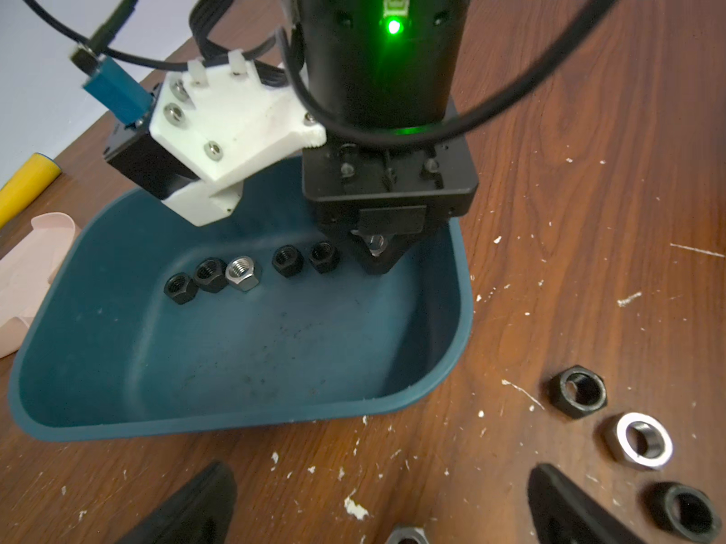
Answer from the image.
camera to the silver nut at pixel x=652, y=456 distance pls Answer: About 151 mm
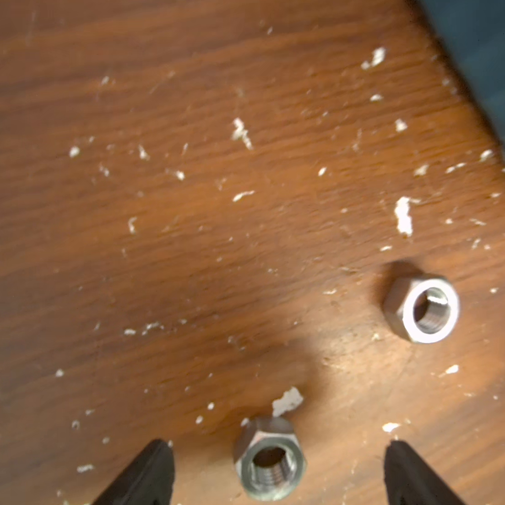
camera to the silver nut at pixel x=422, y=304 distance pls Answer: About 126 mm
